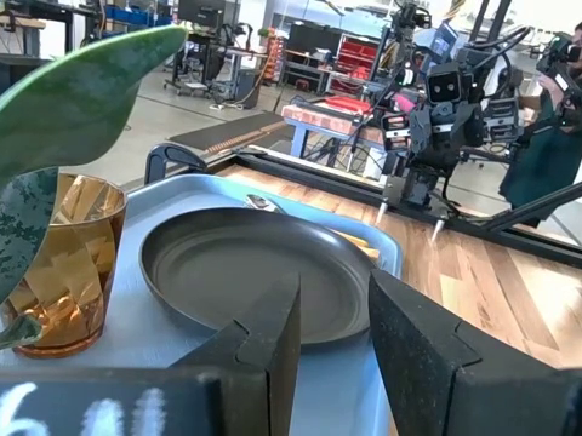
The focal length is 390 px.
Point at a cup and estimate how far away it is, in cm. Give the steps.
Location: (62, 291)
Edge pixels: (34, 358), (111, 184)
Span in the image = √((111 - 34)² + (358 - 184)²) = 190 px
True span ≈ 13.1 cm
Distance = focal length × true span / span in the image = 390 × 13.1 / 190 = 26.9 cm
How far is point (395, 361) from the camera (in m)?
0.083
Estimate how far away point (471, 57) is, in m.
0.591
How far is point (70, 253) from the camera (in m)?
0.245
